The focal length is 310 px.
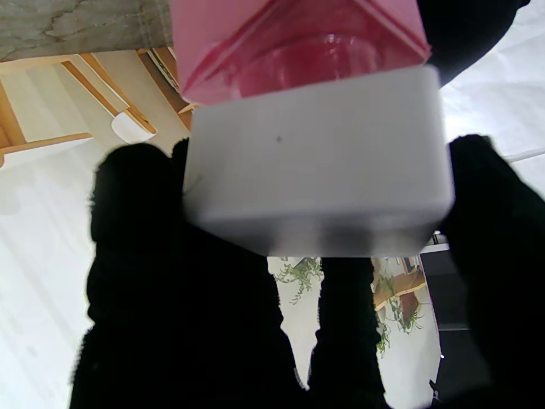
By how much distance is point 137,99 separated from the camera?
0.444m

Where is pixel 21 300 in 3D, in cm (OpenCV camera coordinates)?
(-23.7, 9.1, 29.0)

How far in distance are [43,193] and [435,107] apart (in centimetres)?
38.9

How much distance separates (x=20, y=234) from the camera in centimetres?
30.7

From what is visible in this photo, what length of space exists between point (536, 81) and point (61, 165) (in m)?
1.904

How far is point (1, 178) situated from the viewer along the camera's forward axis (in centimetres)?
31.6

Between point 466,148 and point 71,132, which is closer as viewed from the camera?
point 466,148

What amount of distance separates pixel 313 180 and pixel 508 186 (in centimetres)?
3.9

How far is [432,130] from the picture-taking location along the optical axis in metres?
0.063

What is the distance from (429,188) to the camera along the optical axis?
60 millimetres

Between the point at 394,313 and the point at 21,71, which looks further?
the point at 394,313

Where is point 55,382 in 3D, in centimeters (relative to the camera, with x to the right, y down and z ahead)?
(-20.2, 16.5, 28.3)

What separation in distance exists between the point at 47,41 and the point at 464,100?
1771 millimetres

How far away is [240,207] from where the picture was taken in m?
0.070

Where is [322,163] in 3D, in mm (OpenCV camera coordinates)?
(11, -9, 66)

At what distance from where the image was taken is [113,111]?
417 mm

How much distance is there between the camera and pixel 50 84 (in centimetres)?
38.3

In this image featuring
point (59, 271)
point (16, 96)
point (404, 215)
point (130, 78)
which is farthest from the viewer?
point (130, 78)

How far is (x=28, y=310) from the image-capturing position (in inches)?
11.41

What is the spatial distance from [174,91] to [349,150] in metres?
0.482

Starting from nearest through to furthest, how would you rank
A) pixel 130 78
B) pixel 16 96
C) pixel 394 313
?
pixel 16 96 < pixel 130 78 < pixel 394 313

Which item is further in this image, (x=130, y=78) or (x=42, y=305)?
(x=130, y=78)

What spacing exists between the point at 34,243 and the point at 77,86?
21.5 cm
